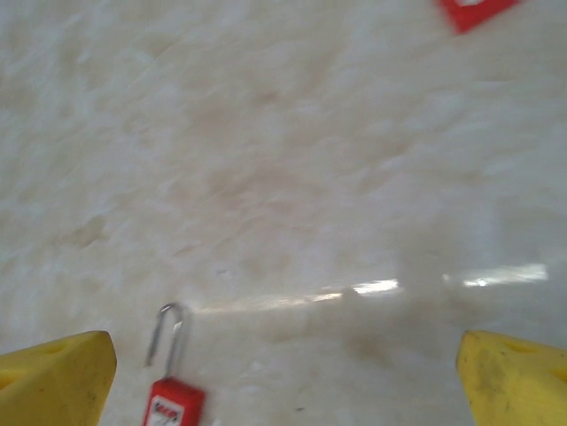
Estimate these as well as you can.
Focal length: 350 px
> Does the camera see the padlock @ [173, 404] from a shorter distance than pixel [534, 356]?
No.
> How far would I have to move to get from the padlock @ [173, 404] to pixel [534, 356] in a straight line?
Approximately 25 centimetres.
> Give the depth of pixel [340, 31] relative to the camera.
Approximately 28 centimetres.
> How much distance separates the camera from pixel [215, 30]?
Approximately 33 centimetres.
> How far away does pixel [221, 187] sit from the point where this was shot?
Approximately 30 centimetres.
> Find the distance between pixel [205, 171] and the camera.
Approximately 31 centimetres.
